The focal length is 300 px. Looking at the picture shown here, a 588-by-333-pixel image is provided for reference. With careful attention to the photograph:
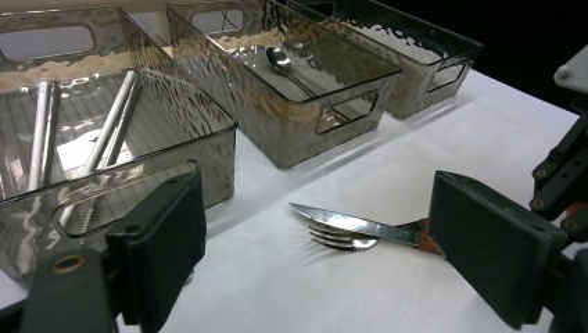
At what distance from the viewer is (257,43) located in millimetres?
490

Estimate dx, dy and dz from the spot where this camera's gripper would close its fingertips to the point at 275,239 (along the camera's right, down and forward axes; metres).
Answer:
(-0.024, 0.049, 0.121)

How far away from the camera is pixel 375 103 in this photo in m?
0.319

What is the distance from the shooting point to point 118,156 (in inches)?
10.77

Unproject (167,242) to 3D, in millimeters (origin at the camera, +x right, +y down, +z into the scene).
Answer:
(-30, 18, 71)

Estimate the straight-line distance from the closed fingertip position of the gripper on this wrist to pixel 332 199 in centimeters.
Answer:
16.3

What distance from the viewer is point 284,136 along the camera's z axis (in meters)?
0.265

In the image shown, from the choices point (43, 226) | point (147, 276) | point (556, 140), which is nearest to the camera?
point (147, 276)

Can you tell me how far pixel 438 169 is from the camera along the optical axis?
32.5 centimetres

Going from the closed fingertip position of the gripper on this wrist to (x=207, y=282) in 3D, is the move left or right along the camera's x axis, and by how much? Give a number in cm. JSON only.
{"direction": "left", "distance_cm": 6.8}

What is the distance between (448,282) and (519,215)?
187 millimetres

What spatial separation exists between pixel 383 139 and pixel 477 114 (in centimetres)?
18.2

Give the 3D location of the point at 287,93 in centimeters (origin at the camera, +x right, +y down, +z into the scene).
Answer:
(-0.8, -9.6, 39.6)

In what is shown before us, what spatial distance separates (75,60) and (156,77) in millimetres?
114

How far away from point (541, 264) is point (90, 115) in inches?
14.44

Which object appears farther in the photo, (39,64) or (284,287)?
(39,64)

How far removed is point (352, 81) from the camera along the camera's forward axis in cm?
37.1

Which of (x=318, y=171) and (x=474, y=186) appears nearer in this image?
(x=474, y=186)

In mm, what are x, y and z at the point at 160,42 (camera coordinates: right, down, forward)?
(-182, -170, 408)

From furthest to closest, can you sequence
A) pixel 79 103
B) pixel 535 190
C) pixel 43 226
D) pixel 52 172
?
pixel 79 103
pixel 52 172
pixel 535 190
pixel 43 226

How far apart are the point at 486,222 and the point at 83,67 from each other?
1.406 ft

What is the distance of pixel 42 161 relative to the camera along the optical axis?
0.249 meters

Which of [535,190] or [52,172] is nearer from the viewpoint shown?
[535,190]

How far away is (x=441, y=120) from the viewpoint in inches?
15.85

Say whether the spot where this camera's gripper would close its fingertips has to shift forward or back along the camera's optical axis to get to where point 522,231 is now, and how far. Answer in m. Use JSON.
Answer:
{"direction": "back", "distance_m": 0.049}

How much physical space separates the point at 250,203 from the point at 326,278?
88mm

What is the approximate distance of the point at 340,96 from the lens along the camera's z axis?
26.8cm
